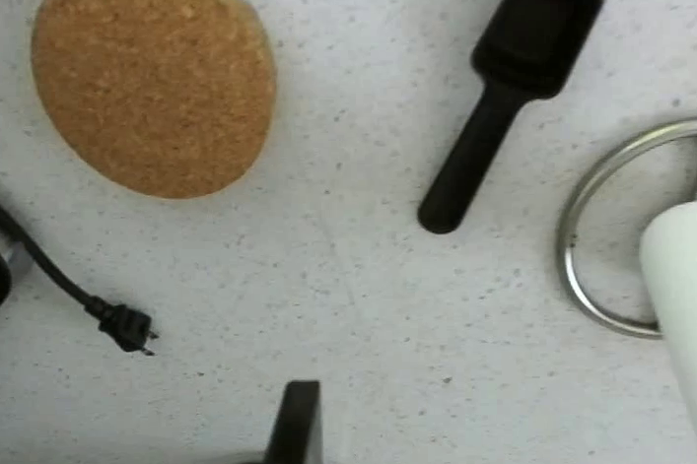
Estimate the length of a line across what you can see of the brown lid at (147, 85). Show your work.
Physical size ≈ 11.6 cm
Opposite edges: (36, 85), (274, 85)
Size in pixels = 274 - 36 = 238 px
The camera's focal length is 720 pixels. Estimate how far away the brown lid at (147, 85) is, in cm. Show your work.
Depth = focal length * physical size / size in pixels = 720 * 11.6 / 238 = 35.1 cm
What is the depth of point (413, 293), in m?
0.443
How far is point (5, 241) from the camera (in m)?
0.417
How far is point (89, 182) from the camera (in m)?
0.418
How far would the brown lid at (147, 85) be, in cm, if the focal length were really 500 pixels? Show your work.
Depth = focal length * physical size / size in pixels = 500 * 11.6 / 238 = 24.4 cm
